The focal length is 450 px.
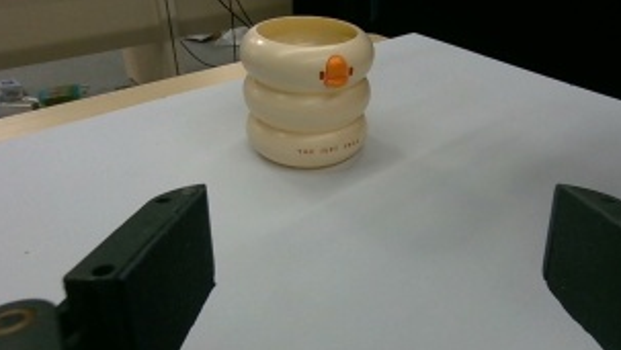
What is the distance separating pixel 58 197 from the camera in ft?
1.097

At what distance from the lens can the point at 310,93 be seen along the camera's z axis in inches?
12.81

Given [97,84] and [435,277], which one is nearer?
[435,277]

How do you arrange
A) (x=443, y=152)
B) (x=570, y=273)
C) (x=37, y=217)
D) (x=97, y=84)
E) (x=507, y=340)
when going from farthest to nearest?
(x=97, y=84) > (x=443, y=152) > (x=37, y=217) > (x=507, y=340) > (x=570, y=273)

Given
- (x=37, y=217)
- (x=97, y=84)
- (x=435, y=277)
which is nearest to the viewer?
(x=435, y=277)

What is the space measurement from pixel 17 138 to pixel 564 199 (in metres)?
0.442

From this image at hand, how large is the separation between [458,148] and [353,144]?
0.341 feet

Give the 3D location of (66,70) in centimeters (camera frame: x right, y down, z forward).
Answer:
(-112.3, -48.4, 214.4)

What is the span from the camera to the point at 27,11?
1.482m

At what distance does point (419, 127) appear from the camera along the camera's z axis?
1.403 feet

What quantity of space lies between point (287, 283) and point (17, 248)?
6.79 inches

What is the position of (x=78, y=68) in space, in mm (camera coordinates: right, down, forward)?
(-1080, -500, 2168)

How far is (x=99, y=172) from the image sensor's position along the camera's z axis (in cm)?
36.1

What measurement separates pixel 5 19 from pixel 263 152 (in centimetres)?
149.8

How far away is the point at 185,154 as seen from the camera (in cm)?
38.5

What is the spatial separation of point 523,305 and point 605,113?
0.320 meters

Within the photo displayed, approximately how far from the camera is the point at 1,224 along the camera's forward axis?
310mm

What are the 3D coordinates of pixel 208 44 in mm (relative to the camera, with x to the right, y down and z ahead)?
(-534, -692, 2395)

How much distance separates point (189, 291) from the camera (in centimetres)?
9.1

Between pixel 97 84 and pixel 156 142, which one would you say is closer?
pixel 156 142

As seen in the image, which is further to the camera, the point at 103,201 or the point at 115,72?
the point at 115,72

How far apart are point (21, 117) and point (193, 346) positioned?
379 millimetres

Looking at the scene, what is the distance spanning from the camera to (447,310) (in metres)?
0.248
